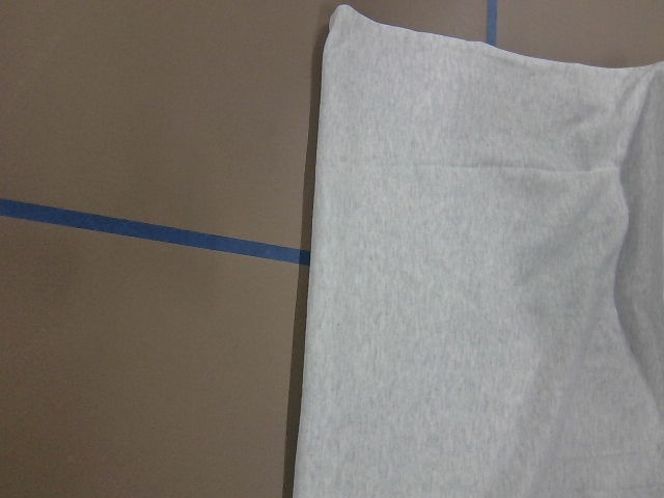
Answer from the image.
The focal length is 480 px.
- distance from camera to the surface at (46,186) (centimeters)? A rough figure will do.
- 29 centimeters.
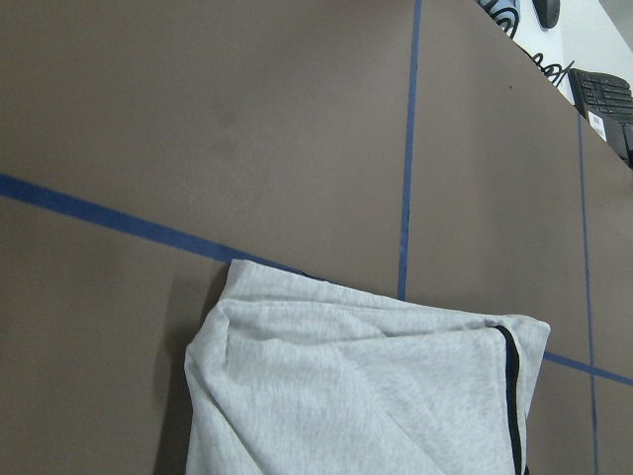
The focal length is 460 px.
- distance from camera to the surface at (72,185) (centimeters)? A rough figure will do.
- 22 centimeters.
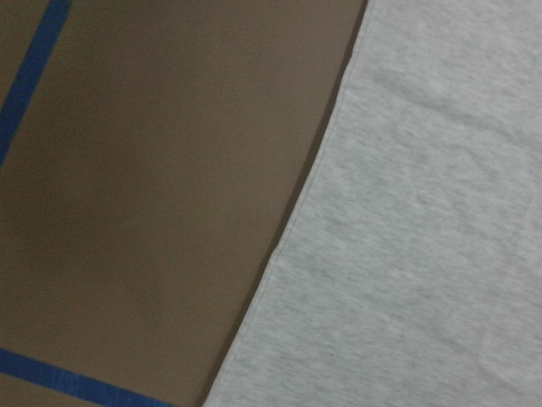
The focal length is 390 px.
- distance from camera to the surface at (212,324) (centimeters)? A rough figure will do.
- 18 centimeters.
